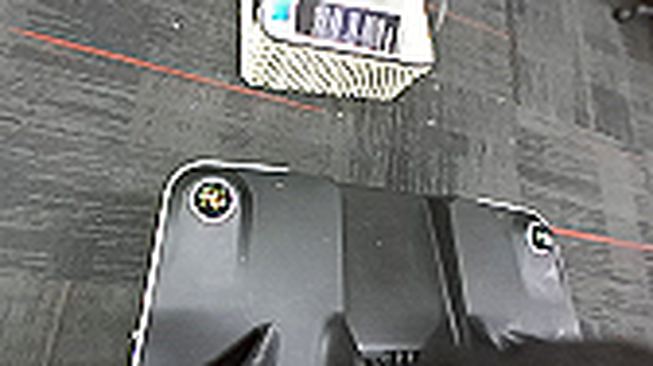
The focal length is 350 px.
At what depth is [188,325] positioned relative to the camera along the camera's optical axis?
1.240ft

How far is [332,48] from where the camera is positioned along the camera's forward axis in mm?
674

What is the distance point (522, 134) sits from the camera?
3.546 ft

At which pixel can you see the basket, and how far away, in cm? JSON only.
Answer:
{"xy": [336, 72], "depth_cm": 75.3}

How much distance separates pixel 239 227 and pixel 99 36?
0.544 m

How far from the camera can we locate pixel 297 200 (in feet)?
1.541

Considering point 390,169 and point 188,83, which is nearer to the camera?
point 188,83

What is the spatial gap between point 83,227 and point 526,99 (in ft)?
4.103

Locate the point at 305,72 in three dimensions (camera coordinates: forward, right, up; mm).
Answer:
(743, -36, 258)

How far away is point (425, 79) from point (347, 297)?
2.395 feet

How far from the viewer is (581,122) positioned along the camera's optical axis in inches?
47.23

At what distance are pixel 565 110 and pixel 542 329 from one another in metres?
0.940

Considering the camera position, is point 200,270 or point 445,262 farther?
point 445,262

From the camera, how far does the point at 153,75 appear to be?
704 mm

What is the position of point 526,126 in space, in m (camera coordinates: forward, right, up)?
(1.097, 0.645, 0.210)

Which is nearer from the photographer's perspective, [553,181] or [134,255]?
[134,255]

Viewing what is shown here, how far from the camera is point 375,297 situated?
0.497 meters

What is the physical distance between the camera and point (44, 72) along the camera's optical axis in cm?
63.0
